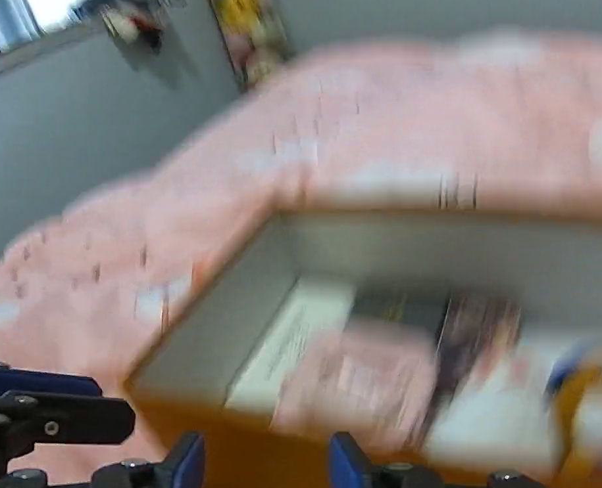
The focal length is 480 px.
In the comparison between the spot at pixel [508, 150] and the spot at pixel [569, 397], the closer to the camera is the spot at pixel [569, 397].
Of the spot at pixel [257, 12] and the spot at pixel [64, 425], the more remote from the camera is the spot at pixel [257, 12].
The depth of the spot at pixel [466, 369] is 31.9 cm.
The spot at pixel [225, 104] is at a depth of 205.1 cm.
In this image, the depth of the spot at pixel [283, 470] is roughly 22.3 cm.
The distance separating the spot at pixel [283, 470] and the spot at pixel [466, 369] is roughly 15.9 cm.
